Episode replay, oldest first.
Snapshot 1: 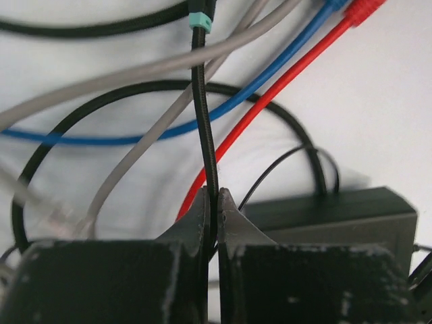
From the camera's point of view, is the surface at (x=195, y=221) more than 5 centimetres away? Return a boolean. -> True
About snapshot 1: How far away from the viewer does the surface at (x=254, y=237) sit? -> About 8.2 centimetres.
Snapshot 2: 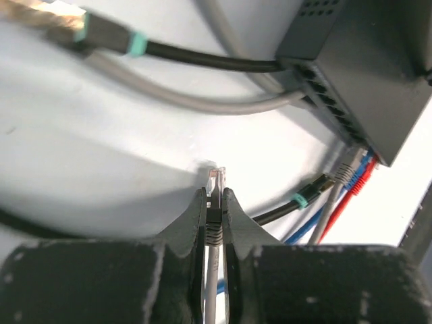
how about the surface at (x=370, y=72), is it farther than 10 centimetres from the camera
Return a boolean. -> True
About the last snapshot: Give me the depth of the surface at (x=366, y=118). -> About 16.9 centimetres.
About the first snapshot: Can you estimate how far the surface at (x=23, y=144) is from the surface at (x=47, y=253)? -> About 16.3 centimetres.
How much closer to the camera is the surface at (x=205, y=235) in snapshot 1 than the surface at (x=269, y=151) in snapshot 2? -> 8.8 centimetres.
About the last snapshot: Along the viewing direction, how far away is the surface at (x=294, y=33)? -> About 12.8 centimetres.
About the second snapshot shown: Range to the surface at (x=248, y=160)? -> About 16.4 centimetres.
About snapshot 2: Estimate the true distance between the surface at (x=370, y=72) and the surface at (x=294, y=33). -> About 5.6 centimetres.
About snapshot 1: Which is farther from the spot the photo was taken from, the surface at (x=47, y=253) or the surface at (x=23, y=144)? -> The surface at (x=23, y=144).
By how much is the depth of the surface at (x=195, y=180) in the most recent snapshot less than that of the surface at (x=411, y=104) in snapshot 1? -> 3.2 centimetres.
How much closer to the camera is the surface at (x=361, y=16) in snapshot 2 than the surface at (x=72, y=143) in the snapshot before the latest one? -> 2.8 centimetres.
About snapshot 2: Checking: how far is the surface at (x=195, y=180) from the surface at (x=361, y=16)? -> About 11.7 centimetres.
